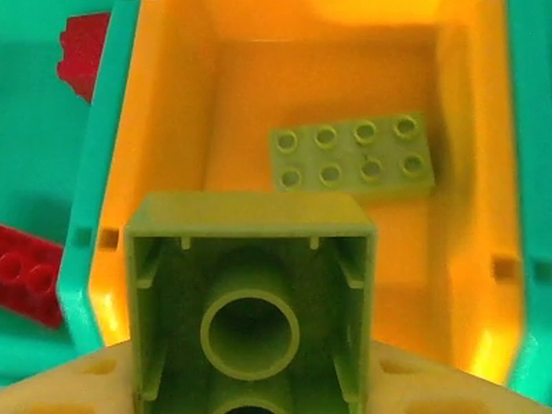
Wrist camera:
**What is the distance between the surface at 121,6 and the surface at 313,136, measured point to point? Reply in plain English.**
About 9.0 centimetres, straight-line.

**In this picture, how far from the camera is the surface at 477,172? Reply in plain English.**
Roughly 16.5 centimetres from the viewpoint.

**In this picture, how far from the camera is the surface at 121,6? Reply in plain English.**
Roughly 18.6 centimetres from the viewpoint.

**Need depth of the surface at 313,136 from the camera. Reply in plain English.**
The camera is 22.3 centimetres from the surface at 313,136.

**How far off is the surface at 61,315 from whoever took this picture? Reply in plain English.**
Approximately 21.7 centimetres.

